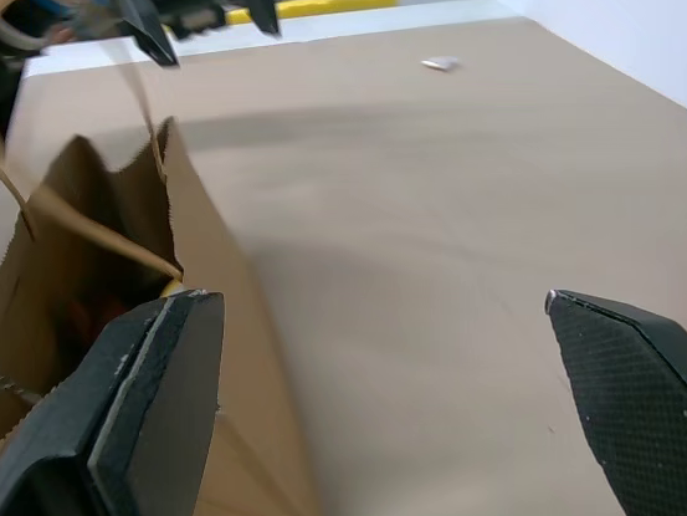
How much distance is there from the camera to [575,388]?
94 millimetres

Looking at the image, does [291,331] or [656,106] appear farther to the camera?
[656,106]

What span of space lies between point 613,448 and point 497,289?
272 millimetres

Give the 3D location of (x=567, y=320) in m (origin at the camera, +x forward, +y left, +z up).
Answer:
(0.097, -0.044, -0.012)

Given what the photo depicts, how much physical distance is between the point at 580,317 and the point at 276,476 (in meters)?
0.132

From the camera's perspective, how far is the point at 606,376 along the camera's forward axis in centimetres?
8.3

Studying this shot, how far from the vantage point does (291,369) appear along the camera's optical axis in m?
0.295

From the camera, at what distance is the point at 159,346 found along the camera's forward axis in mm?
70

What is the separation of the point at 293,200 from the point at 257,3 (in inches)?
6.82

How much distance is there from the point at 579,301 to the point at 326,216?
1.060 ft

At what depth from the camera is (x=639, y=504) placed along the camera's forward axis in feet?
0.246

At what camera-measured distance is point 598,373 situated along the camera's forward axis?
0.281 feet

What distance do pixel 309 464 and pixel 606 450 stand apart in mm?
192

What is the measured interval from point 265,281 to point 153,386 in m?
0.288

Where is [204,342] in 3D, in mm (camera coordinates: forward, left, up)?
(85, 24, -15)

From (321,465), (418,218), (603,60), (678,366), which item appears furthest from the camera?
(603,60)

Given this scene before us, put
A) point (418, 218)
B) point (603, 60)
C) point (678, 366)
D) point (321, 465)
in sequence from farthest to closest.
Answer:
point (603, 60)
point (418, 218)
point (321, 465)
point (678, 366)

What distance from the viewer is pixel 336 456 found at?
256mm

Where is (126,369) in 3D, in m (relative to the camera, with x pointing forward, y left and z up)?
(0.065, 0.029, -0.015)

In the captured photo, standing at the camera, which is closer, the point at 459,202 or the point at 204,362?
the point at 204,362

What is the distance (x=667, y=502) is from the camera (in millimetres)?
69

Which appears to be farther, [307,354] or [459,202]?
[459,202]

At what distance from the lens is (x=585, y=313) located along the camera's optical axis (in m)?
0.090
